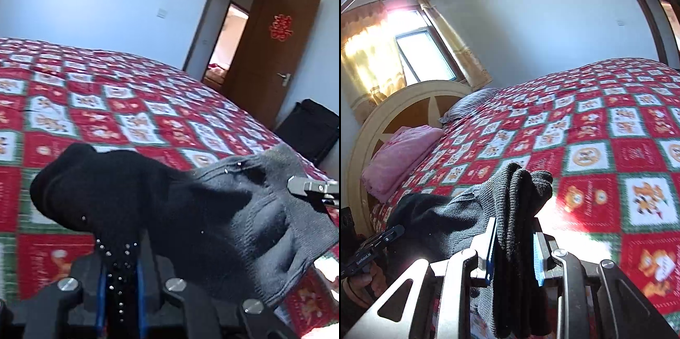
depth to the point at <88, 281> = 0.078 meters
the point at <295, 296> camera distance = 0.254 meters
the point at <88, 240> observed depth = 0.210 meters
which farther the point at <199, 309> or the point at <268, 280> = the point at <268, 280>
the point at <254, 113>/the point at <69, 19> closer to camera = the point at <69, 19>
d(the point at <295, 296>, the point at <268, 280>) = 0.108 meters
